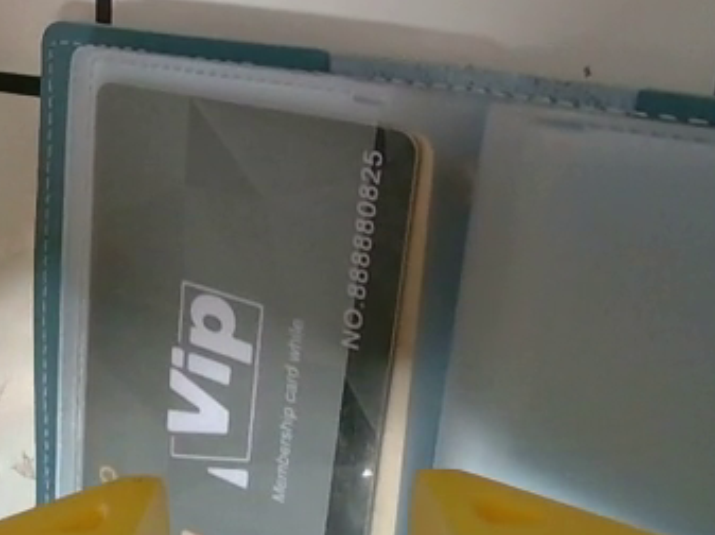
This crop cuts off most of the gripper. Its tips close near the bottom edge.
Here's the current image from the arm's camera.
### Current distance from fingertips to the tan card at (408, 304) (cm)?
3.1 cm

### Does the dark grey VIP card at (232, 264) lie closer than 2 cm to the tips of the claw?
nope

